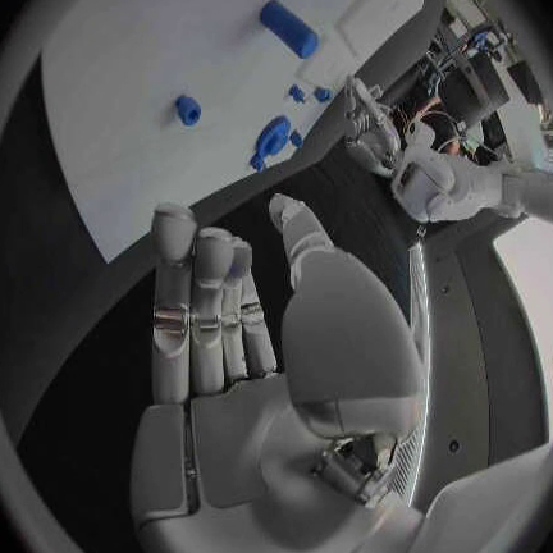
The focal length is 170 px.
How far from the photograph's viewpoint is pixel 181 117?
0.082 m

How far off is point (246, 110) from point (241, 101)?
0.017 m

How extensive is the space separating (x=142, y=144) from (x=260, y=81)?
112 mm

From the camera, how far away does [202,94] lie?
0.092m

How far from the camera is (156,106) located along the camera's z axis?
0.234ft

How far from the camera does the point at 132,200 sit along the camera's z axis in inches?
4.47

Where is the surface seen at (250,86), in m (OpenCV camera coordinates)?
(-0.024, -0.138, 0.120)

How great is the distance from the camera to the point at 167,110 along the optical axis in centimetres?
8.0

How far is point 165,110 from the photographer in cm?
7.9

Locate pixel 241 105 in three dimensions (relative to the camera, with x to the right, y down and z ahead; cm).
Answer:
(-3.4, -13.2, 13.5)

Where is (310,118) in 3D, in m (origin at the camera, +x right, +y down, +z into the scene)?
(0.065, -0.245, 0.281)

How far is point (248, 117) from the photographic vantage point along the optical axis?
0.522 ft

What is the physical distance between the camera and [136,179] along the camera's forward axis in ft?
0.335

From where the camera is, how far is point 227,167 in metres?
0.215

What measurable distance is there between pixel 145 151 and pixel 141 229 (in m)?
0.090
